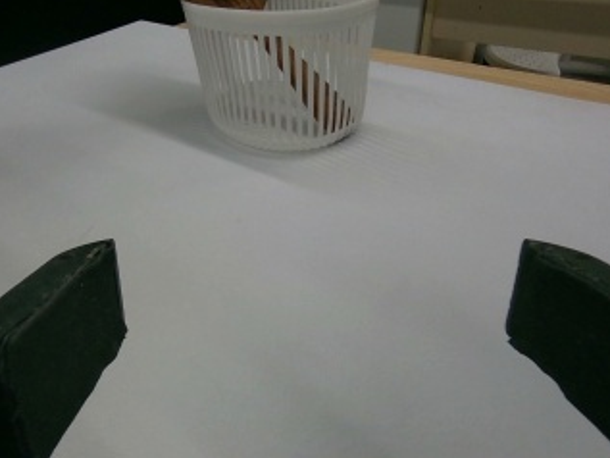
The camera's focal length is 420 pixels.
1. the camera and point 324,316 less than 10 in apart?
yes
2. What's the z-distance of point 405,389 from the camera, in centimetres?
around 16.4 cm
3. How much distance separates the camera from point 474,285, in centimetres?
around 20.4 cm
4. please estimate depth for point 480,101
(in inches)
around 14.0 in
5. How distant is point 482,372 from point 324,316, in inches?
around 2.6 in
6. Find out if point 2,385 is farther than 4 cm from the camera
yes
